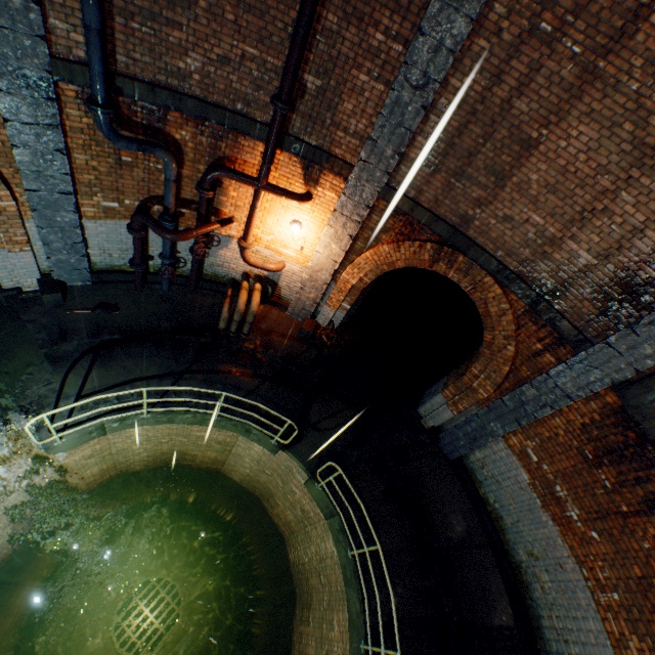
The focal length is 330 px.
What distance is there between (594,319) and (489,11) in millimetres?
5020

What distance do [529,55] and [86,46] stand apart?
6162 millimetres

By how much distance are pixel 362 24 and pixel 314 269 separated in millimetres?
4556

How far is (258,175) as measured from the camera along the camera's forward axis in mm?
6355

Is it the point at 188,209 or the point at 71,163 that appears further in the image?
the point at 188,209

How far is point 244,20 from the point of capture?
486cm

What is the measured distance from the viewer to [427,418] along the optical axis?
8922 millimetres

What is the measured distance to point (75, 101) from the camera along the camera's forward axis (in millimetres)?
5090

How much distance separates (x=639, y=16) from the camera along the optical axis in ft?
13.5

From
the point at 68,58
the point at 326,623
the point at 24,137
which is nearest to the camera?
the point at 68,58

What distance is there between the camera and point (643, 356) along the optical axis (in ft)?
16.9

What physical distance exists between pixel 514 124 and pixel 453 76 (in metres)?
1.22

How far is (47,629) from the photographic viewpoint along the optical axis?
37.8ft

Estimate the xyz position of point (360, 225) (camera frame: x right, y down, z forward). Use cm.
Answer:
(71, -219, 704)

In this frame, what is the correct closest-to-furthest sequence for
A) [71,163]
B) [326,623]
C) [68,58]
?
[68,58]
[71,163]
[326,623]

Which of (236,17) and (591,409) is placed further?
(591,409)

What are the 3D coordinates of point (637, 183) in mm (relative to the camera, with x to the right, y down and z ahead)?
(4538, -2108, 4801)

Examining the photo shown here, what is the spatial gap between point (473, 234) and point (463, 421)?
441 centimetres

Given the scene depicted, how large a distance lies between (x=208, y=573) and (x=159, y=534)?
2749 millimetres

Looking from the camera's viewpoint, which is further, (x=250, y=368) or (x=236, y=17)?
(x=250, y=368)

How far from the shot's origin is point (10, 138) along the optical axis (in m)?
4.94

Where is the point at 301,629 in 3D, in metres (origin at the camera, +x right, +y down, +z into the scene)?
(-0.73, 8.47, 9.17)

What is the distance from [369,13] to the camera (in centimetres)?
482
